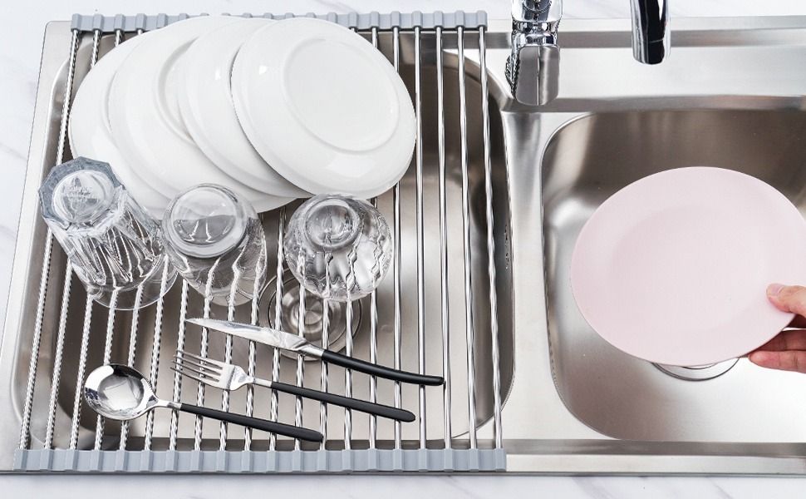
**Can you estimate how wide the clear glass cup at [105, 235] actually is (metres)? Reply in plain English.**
The breadth of the clear glass cup at [105, 235] is about 0.075 m.

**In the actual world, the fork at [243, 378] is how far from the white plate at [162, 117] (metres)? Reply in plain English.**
The distance from the fork at [243, 378] to the white plate at [162, 117] is 0.231 m.

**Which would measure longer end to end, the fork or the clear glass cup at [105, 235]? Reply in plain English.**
Size-wise, of the fork and the clear glass cup at [105, 235], the bigger one is the fork.

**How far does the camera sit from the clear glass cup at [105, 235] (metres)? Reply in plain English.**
The depth of the clear glass cup at [105, 235] is 0.923 m.

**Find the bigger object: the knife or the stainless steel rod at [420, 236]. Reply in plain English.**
Of the two objects, the knife and the stainless steel rod at [420, 236], the larger is the stainless steel rod.

